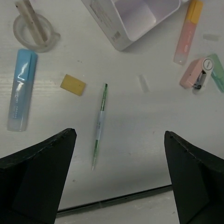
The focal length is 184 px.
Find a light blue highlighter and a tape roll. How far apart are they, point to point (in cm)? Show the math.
Light blue highlighter: pixel (21, 89), depth ≈ 25.7 cm
Tape roll: pixel (19, 33), depth ≈ 24.5 cm
Offset across the image ≈ 7.4 cm
Depth offset = 25.7 - 24.5 = 1.2 cm
Total distance = sqrt(offset across the image^2 + depth offset^2) = sqrt(7.4^2 + 1.2^2) = 7.5 cm
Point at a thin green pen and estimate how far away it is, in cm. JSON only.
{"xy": [99, 125], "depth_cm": 30.5}
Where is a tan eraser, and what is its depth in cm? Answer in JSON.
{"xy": [73, 85], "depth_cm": 27.7}
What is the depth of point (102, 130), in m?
0.31
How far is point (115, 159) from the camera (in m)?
0.32
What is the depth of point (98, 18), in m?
0.27
